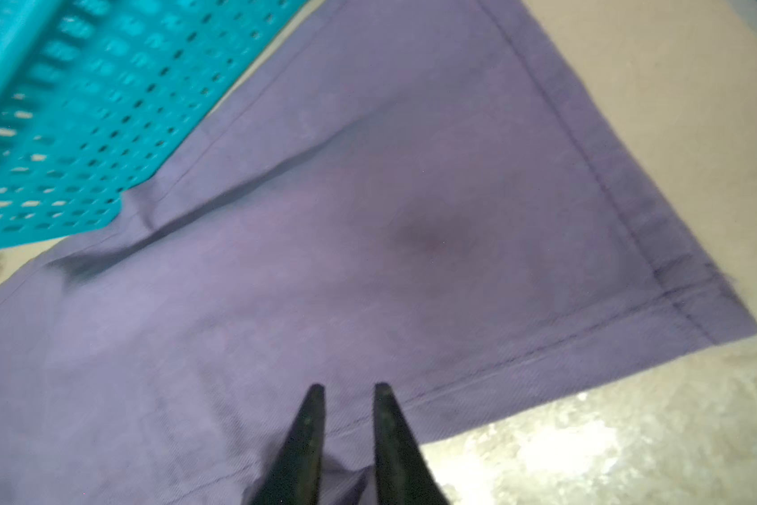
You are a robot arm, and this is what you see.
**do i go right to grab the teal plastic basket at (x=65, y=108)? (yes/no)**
no

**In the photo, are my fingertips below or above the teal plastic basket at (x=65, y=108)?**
below

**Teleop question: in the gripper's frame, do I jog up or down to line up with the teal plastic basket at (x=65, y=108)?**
up

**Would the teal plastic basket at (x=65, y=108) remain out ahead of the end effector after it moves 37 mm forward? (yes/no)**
yes

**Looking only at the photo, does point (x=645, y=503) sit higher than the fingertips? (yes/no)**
no

